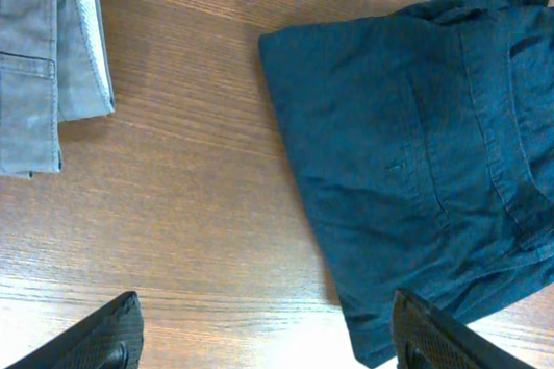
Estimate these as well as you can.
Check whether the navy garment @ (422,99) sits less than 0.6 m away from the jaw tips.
Yes.
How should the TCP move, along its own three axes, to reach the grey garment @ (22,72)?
0.163 m left, 0.044 m up, 0.162 m forward.
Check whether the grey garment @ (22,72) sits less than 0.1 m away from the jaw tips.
No.
